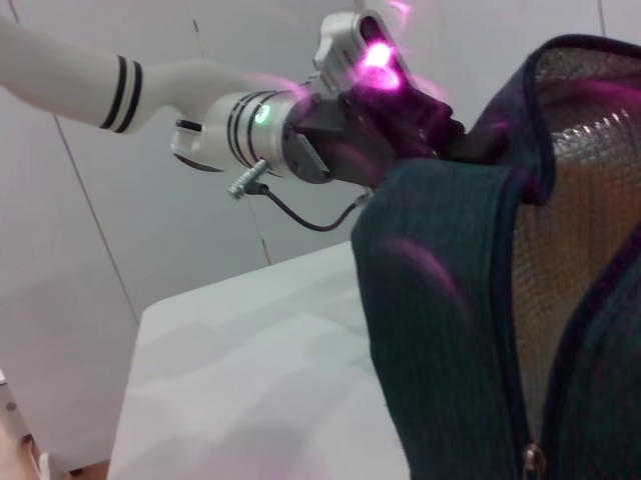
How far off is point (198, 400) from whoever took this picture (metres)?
0.49 m.
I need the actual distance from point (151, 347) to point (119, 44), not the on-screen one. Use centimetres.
95 cm.
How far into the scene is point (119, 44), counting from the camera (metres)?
1.35 m.
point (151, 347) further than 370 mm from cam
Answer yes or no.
Yes.
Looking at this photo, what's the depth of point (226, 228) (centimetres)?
149 cm.
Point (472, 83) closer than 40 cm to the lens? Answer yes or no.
No.
